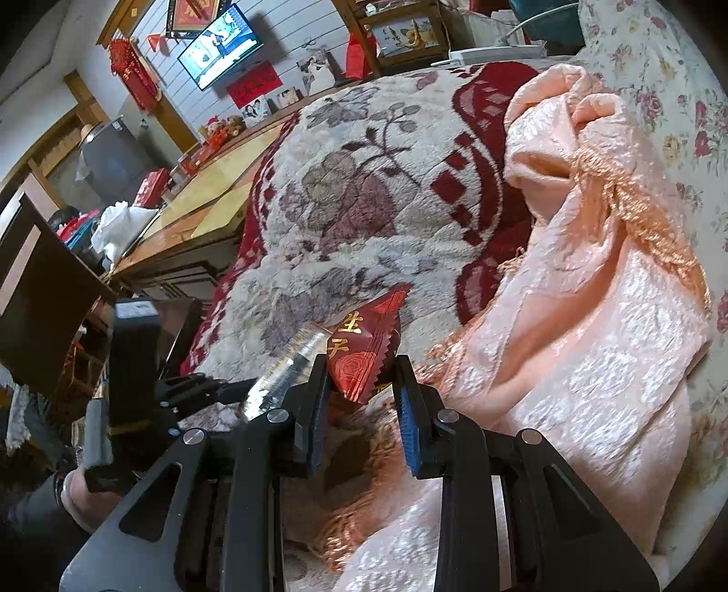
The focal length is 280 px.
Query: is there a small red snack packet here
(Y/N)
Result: Y.
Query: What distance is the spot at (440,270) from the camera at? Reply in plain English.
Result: The spot at (440,270) is at a depth of 28.0 centimetres.
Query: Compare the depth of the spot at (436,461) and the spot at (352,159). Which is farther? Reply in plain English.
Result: Depth comparison of the spot at (436,461) and the spot at (352,159): the farther is the spot at (352,159).
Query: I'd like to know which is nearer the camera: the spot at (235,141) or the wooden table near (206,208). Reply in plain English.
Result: Measured from the camera, the closer of the spot at (235,141) and the wooden table near (206,208) is the wooden table near (206,208).
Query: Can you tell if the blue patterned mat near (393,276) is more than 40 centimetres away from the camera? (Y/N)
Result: I don't see a blue patterned mat.
